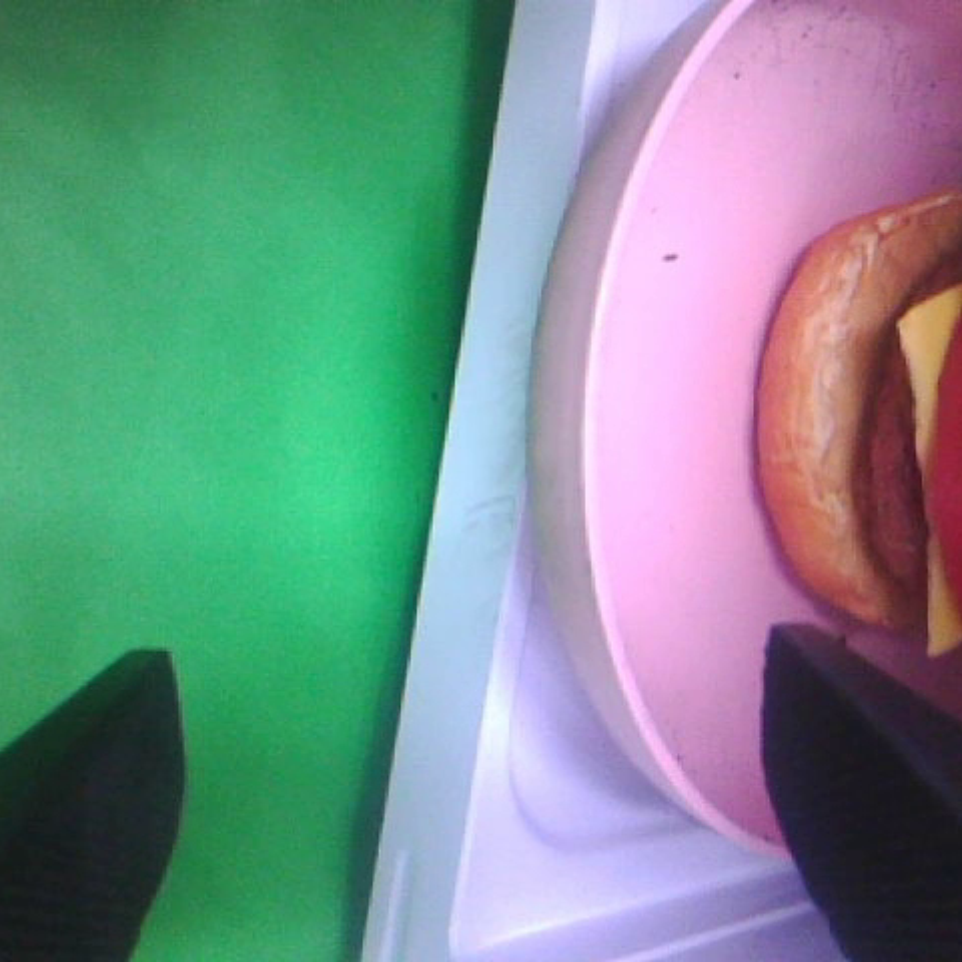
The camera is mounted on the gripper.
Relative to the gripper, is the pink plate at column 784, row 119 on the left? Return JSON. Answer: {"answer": false}
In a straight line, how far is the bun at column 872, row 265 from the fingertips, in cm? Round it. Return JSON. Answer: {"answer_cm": 15}
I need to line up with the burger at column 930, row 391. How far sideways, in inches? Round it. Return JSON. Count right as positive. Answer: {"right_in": 4}
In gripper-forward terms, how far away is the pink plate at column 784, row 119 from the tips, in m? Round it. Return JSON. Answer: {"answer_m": 0.13}
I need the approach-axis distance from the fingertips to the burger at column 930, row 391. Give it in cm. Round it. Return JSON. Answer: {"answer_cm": 9}
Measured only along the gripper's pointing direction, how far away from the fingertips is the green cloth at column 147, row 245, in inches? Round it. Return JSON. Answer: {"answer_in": 4}
